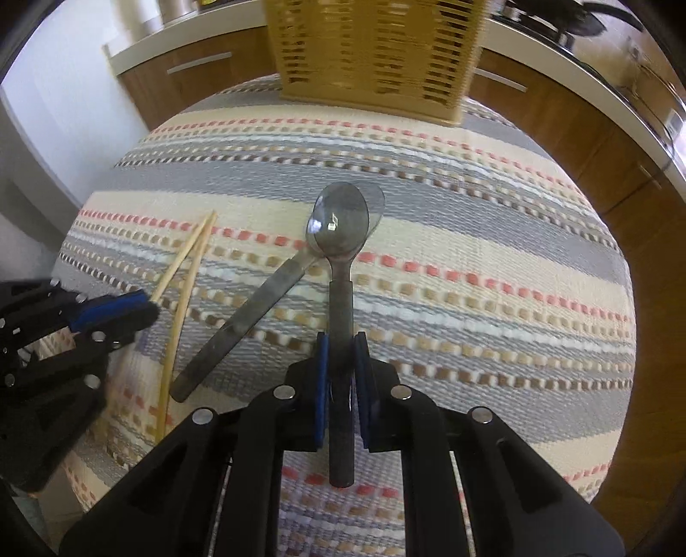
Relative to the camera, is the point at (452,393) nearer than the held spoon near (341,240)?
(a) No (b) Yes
b
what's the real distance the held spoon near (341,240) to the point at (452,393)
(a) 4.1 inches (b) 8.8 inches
a
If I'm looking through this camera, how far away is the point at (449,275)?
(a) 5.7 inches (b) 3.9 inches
a
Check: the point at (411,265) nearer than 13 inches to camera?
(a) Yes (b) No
a
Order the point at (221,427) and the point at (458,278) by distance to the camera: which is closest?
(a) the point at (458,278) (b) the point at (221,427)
b
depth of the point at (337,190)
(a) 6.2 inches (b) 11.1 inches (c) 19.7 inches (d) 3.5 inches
a
